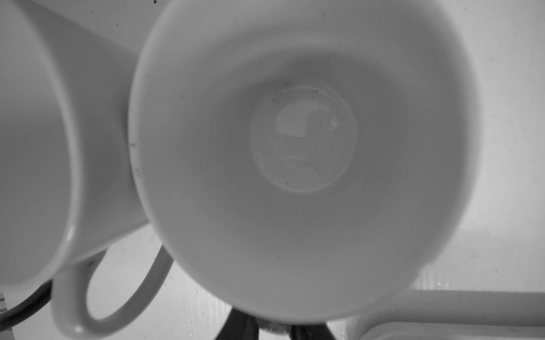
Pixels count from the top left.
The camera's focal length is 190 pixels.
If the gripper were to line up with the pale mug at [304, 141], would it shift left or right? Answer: right
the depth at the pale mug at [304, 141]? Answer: 131 millimeters
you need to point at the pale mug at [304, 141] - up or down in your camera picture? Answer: up
